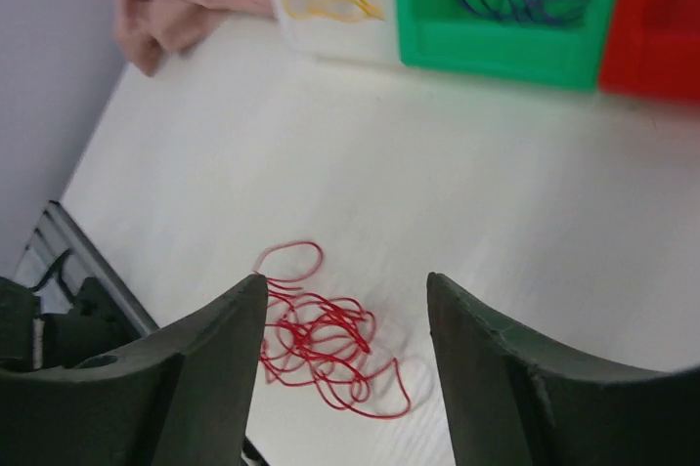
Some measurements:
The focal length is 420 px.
How deep is the red bin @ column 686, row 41 relative to the fingertips, in the gripper's pointing direction (mm)?
Answer:
92
Please report the left/right offset of the red bin from the gripper. (Unit: mm)
Answer:
right by 144
